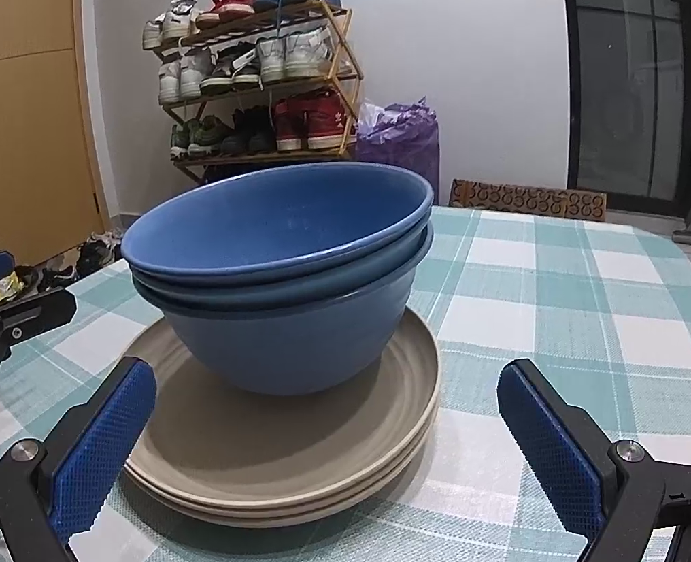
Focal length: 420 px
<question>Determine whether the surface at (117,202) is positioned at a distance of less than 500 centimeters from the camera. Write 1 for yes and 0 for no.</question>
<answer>1</answer>
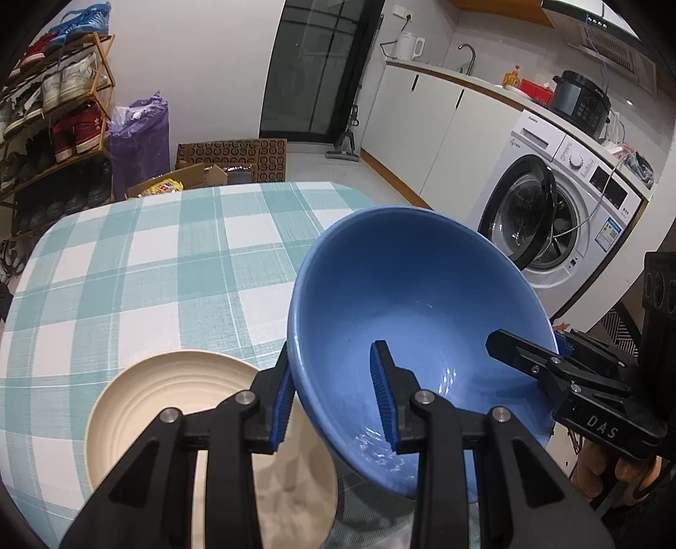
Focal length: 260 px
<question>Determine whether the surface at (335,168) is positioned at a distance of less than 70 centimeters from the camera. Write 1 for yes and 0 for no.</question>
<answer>0</answer>
